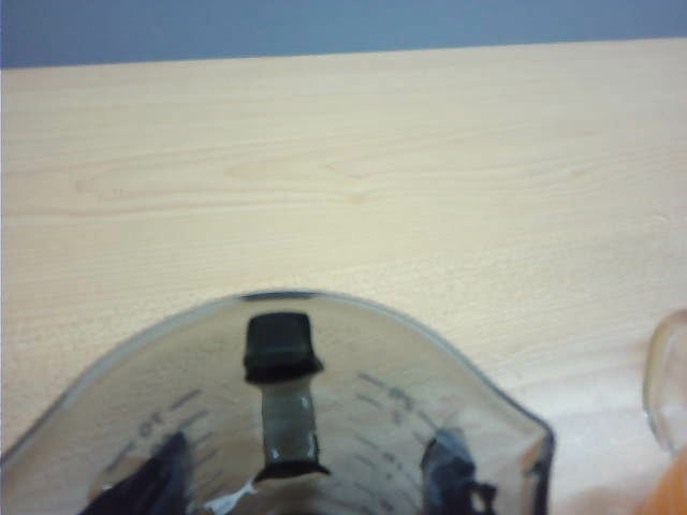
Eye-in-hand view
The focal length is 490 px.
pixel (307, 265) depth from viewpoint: 18.5 centimeters
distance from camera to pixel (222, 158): 25.5 centimeters
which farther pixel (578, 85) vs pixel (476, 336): pixel (578, 85)
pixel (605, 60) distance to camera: 44.7 centimeters
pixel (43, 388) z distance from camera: 13.5 centimeters
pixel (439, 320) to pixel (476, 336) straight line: 1.3 centimeters
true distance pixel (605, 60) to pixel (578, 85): 9.5 centimeters
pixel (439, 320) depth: 16.4 centimeters
